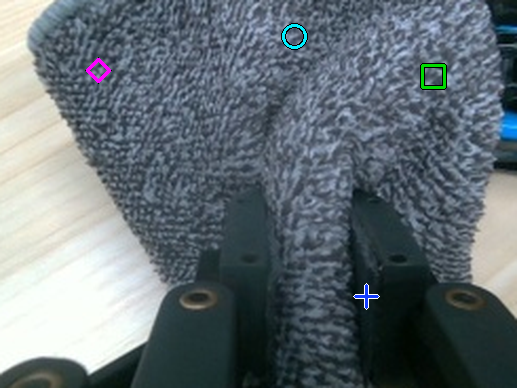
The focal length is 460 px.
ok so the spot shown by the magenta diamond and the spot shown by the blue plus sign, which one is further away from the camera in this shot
the spot shown by the magenta diamond

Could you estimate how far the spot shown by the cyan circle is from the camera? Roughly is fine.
4 inches

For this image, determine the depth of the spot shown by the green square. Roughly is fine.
4 inches

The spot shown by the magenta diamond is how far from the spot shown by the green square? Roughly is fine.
3 inches

